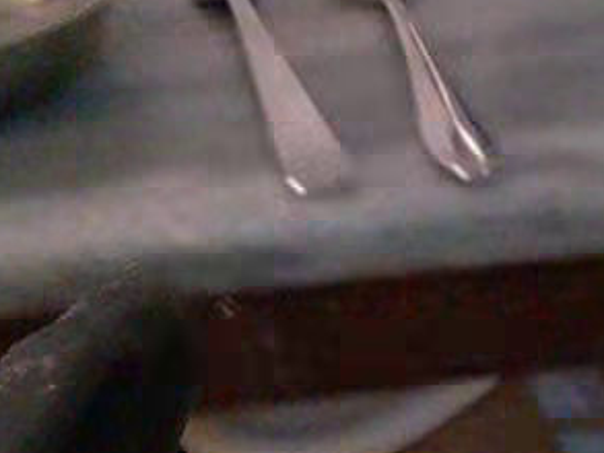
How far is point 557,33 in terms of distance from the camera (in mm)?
285

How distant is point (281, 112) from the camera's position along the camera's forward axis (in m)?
0.237

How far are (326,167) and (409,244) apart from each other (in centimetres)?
3.3

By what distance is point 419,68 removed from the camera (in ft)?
0.844

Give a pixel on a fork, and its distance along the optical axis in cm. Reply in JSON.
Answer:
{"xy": [266, 81], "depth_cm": 25.1}

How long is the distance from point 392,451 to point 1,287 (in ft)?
1.691

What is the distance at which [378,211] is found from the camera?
20.3 cm

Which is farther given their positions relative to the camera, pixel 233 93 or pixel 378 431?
pixel 378 431

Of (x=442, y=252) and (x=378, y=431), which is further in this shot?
(x=378, y=431)

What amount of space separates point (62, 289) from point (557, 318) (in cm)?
12.3

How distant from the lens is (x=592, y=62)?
26.6 centimetres

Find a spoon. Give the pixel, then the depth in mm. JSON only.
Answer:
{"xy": [407, 40], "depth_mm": 275}

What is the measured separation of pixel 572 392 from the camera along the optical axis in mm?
708

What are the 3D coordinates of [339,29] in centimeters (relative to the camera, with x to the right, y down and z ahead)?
(1.4, -6.8, 29.4)

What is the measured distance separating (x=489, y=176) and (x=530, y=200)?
0.014 metres

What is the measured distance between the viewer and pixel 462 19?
0.300 meters

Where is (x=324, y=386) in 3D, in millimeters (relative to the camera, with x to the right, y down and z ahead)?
(7, 43, 220)

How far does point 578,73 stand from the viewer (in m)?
0.260

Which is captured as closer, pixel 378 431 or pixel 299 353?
pixel 299 353
